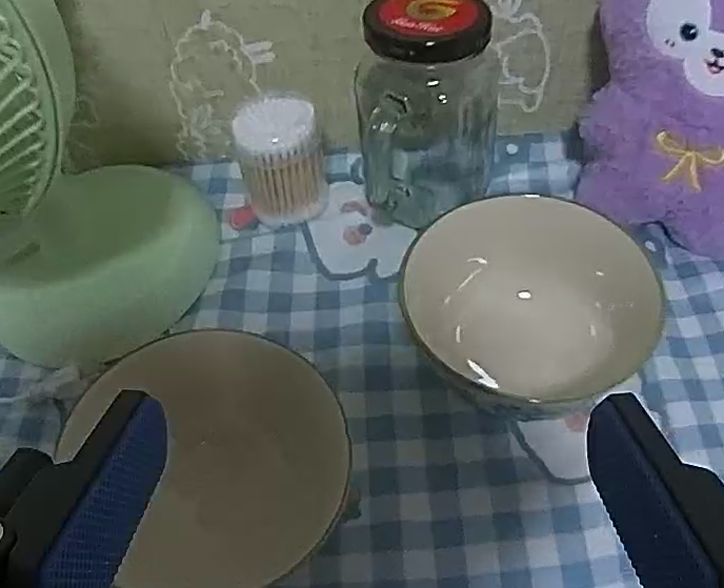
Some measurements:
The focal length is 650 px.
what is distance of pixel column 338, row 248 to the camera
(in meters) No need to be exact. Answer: About 0.41 meters.
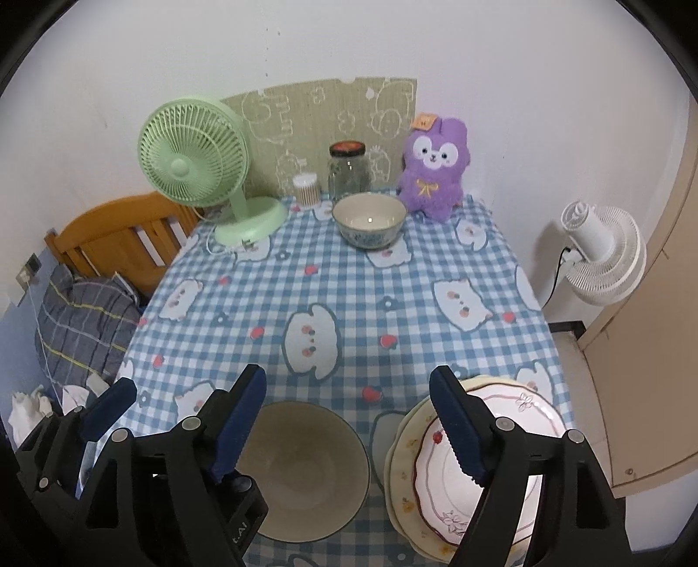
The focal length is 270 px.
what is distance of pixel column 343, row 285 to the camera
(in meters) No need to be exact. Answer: About 0.42 meters.
